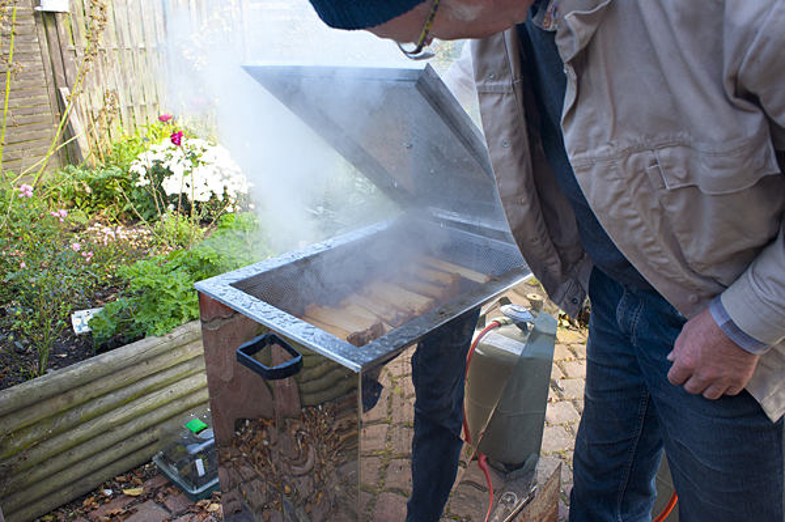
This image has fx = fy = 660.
(1) Longest side of the smoker lid located at column 398, row 135 — how long?
Solution: About 0.66 metres
(2) How about the jacket pocket located at column 721, row 204, does it exceed 0.35 metres across?
Solution: No
(3) Judging from the image, how far is the smoker lid located at column 398, row 135 from the jacket pocket located at column 721, row 204?
Solution: About 0.69 metres
